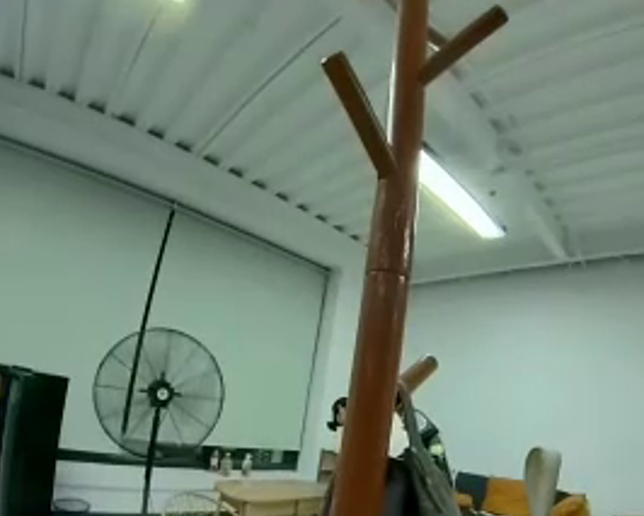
Q: Give me the range from the camera to the coat rack pole located at [388, 304].
A: Approximately 0.28 m
Q: Between the spot at [584, 115] and the coat rack pole located at [388, 304], how far is it?
A: Approximately 2.90 m
Q: Need depth of the standing fan located at [161, 396] from the camera.
A: Approximately 2.38 m
Q: quick check: the spot at [211, 313] or the spot at [61, 446] closer to cam?
A: The spot at [61, 446]
Q: camera to the spot at [35, 466] distance pls
A: Approximately 1.64 m
